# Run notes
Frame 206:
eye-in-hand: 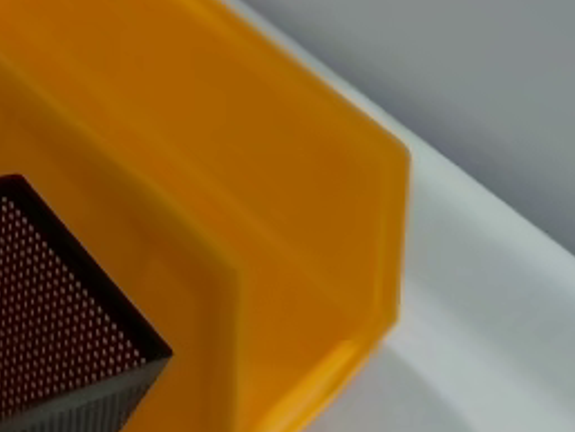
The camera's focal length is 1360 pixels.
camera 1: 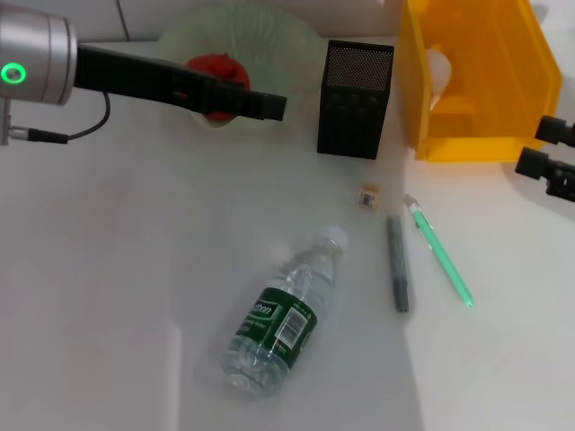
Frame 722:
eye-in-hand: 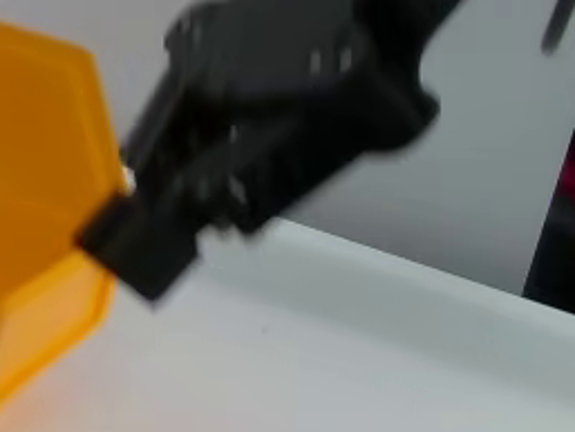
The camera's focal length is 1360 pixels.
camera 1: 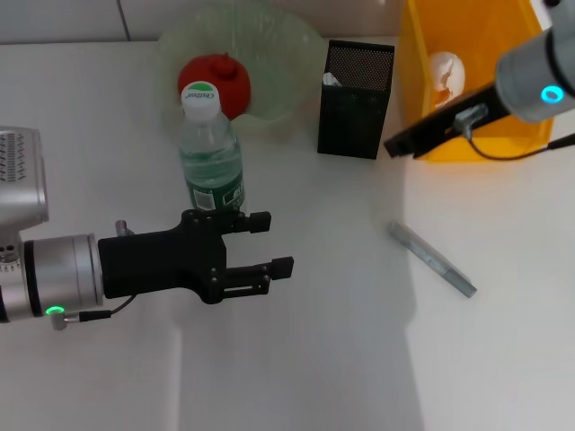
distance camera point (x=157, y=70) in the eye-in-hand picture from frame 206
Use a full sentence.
The distance from the camera to point (x=157, y=70) in the eye-in-hand picture from frame 206 comes out to 20.7 inches.
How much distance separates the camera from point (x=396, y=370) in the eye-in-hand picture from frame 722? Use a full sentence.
In camera coordinates, point (x=396, y=370) in the eye-in-hand picture from frame 722 has a depth of 24.2 inches.
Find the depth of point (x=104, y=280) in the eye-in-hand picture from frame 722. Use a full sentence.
The distance from the camera to point (x=104, y=280) in the eye-in-hand picture from frame 722 comes out to 19.3 inches.
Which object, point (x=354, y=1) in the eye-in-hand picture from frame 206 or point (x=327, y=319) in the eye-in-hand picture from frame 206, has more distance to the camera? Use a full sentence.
Checking point (x=354, y=1) in the eye-in-hand picture from frame 206 against point (x=327, y=319) in the eye-in-hand picture from frame 206, the farther from the camera turns out to be point (x=354, y=1) in the eye-in-hand picture from frame 206.
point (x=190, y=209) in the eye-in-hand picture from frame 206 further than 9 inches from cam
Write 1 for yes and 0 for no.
1
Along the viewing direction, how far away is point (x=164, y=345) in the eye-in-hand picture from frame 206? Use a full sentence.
Point (x=164, y=345) in the eye-in-hand picture from frame 206 is at a depth of 14.2 inches.
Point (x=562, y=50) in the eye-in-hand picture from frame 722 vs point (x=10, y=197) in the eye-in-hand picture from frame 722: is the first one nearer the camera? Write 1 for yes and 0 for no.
0
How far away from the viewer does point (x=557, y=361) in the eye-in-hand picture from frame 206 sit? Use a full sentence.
The camera sees point (x=557, y=361) in the eye-in-hand picture from frame 206 at a depth of 27.6 inches.
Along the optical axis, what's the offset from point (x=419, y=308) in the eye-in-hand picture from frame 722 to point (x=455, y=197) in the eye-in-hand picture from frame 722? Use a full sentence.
From the viewpoint, point (x=455, y=197) in the eye-in-hand picture from frame 722 is farther than point (x=419, y=308) in the eye-in-hand picture from frame 722 by approximately 4.5 inches.
